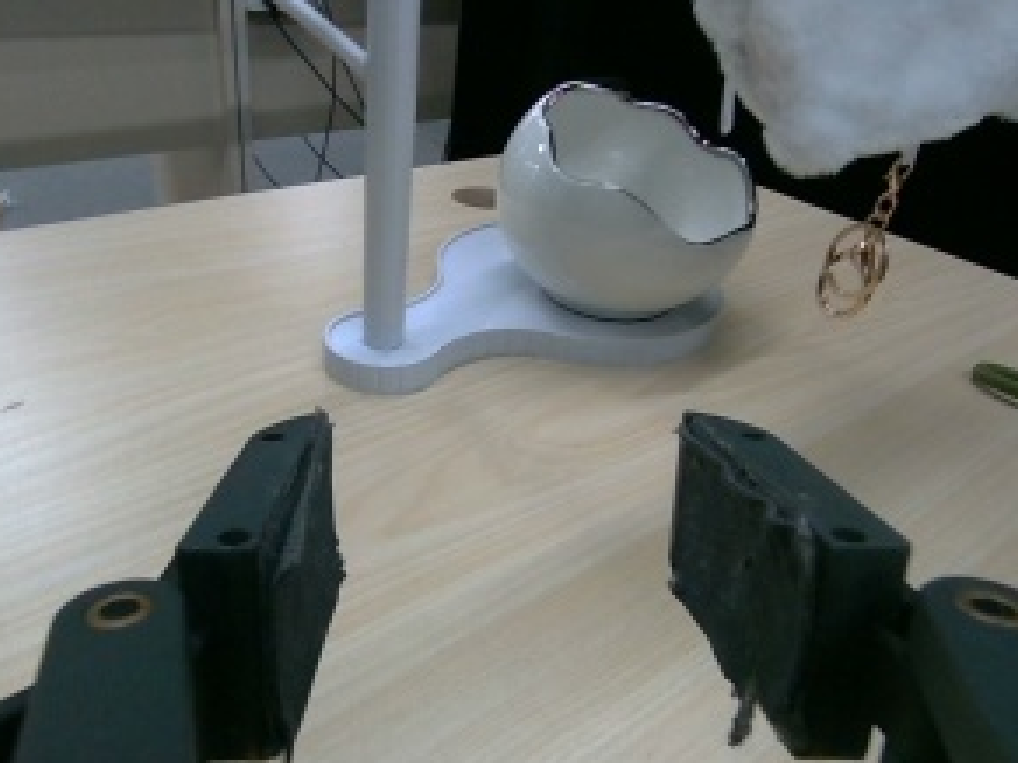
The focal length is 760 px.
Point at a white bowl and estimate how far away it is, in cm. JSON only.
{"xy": [627, 197], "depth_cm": 34.0}
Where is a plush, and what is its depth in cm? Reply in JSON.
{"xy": [862, 75], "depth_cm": 23.5}
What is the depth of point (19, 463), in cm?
29.4
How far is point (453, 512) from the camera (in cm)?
29.2
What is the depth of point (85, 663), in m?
0.061
